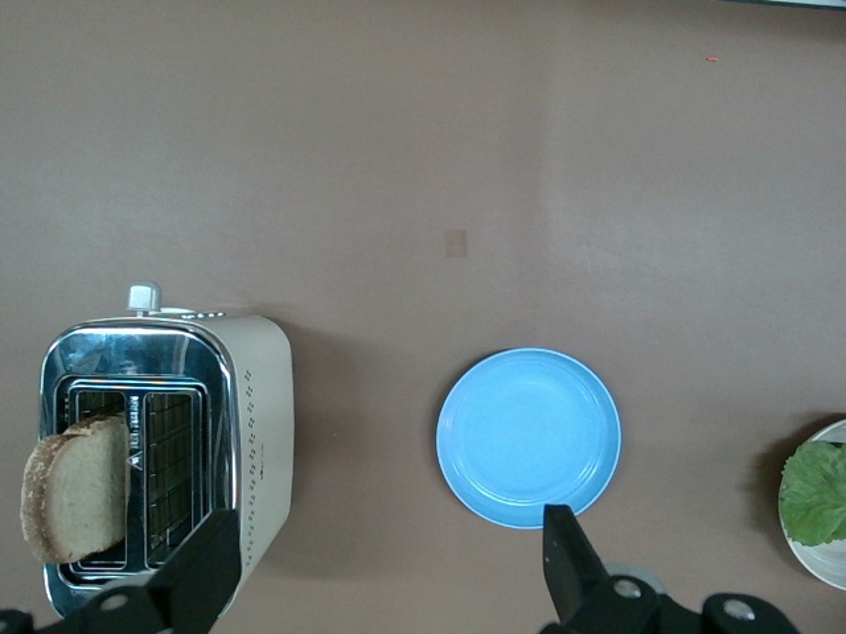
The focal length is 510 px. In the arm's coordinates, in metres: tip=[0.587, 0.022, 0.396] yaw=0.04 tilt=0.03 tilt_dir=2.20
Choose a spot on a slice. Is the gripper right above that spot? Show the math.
Slice: pixel (74, 474)
Where the gripper would land: (424, 353)
Offset right in the picture ≈ -0.250 m
Offset up in the picture ≈ -0.057 m
Picture right, in the arm's axes = (cos(yaw), sin(yaw)) = (cos(0.04), sin(0.04)) = (0.999, 0.040)
Picture up, in the arm's axes = (-sin(yaw), cos(yaw)) = (-0.040, 0.999)
Move = offset right × picture right + offset up × picture up = -0.250 × (0.999, 0.040) + (-0.057) × (-0.040, 0.999) = (-0.247, -0.067) m
Target = tip + move = (0.587, 0.022) + (-0.247, -0.067) = (0.340, -0.045) m
Length of the move = √((-0.247)² + (-0.067)²) = 0.256 m
Lined up (within 0.02 m)? 0.256 ≥ 0.02, so no
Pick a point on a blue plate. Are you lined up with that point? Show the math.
Blue plate: pixel (530, 422)
Where the gripper would land: (424, 353)
Offset right in the picture ≈ 0.116 m
Offset up in the picture ≈ -0.078 m
Picture right, in the arm's axes = (cos(yaw), sin(yaw)) = (cos(0.04), sin(0.04)) = (0.999, 0.040)
Picture up, in the arm's axes = (-sin(yaw), cos(yaw)) = (-0.040, 0.999)
Move = offset right × picture right + offset up × picture up = 0.116 × (0.999, 0.040) + (-0.078) × (-0.040, 0.999) = (0.119, -0.073) m
Target = tip + move = (0.587, 0.022) + (0.119, -0.073) = (0.706, -0.051) m
Length of the move = √(0.119² + (-0.073)²) = 0.140 m
Lined up (within 0.02 m)? 0.140 ≥ 0.02, so no
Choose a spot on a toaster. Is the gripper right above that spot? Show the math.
Toaster: pixel (198, 383)
Where the gripper would land: (424, 353)
Offset right in the picture ≈ -0.168 m
Offset up in the picture ≈ 0.004 m
Picture right, in the arm's axes = (cos(yaw), sin(yaw)) = (cos(0.04), sin(0.04)) = (0.999, 0.040)
Picture up, in the arm's axes = (-sin(yaw), cos(yaw)) = (-0.040, 0.999)
Move = offset right × picture right + offset up × picture up = -0.168 × (0.999, 0.040) + 0.004 × (-0.040, 0.999) = (-0.168, -0.003) m
Target = tip + move = (0.587, 0.022) + (-0.168, -0.003) = (0.419, 0.019) m
Length of the move = √((-0.168)² + (-0.003)²) = 0.168 m
Lined up (within 0.02 m)? 0.168 ≥ 0.02, so no
